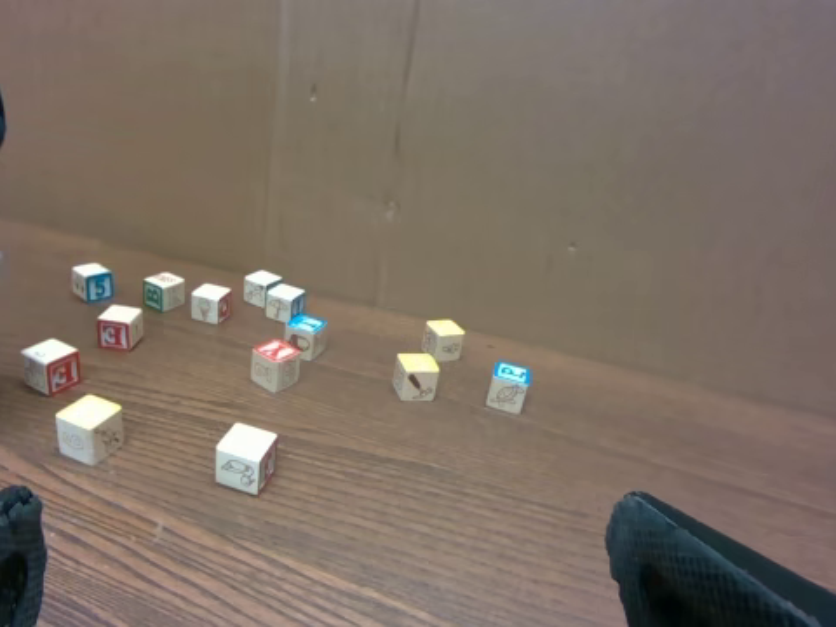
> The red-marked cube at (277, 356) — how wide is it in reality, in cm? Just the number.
3.9
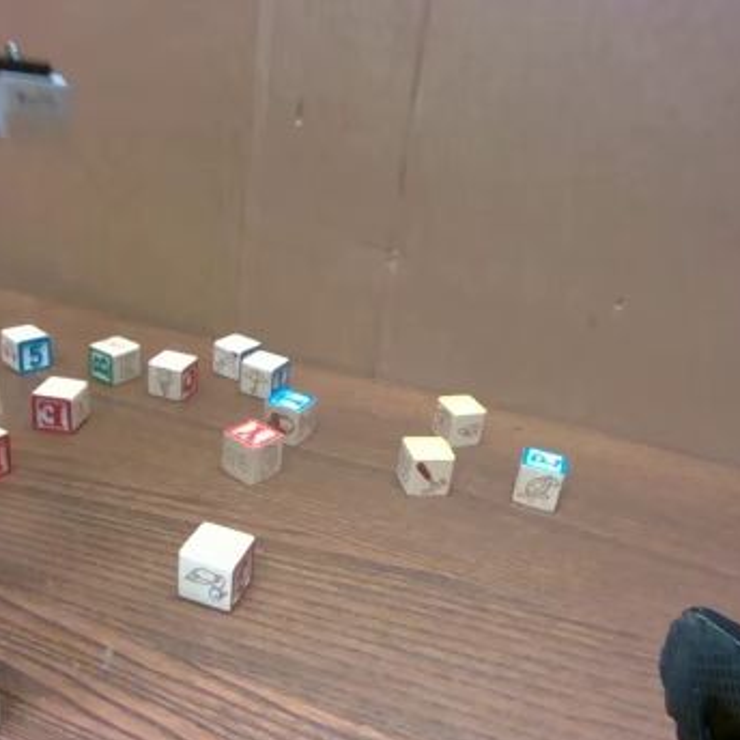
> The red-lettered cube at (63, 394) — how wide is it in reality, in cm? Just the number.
3.8
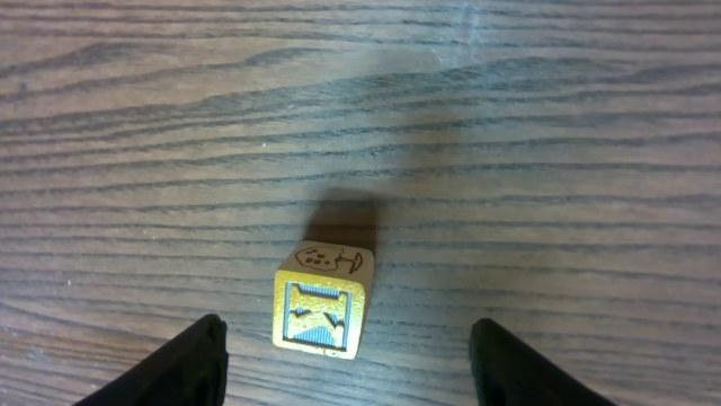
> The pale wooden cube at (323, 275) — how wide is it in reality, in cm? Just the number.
3.1
